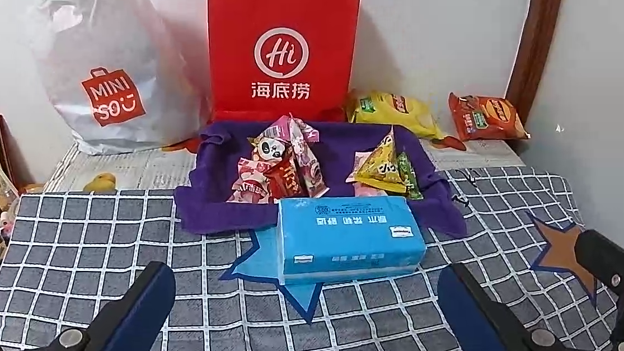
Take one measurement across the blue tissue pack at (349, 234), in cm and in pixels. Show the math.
Actual size ≈ 9.3 cm
Opposite edges: (349, 197), (351, 279)
Apparent size = sqrt((351 - 349)^2 + (279 - 197)^2) = 82 px
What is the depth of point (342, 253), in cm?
33.8
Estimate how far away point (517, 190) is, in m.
0.53
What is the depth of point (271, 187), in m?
0.43
